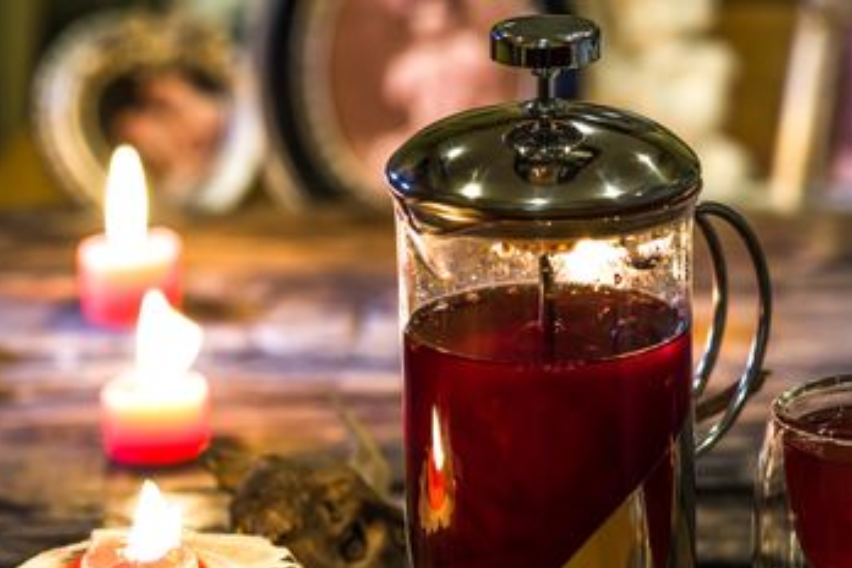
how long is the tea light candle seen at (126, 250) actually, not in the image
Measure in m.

Around 0.07 m.

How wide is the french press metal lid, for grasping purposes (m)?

Around 0.08 m.

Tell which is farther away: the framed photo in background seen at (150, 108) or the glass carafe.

The framed photo in background.

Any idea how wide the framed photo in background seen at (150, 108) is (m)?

Around 0.12 m.

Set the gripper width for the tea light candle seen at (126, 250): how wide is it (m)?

Around 0.04 m.

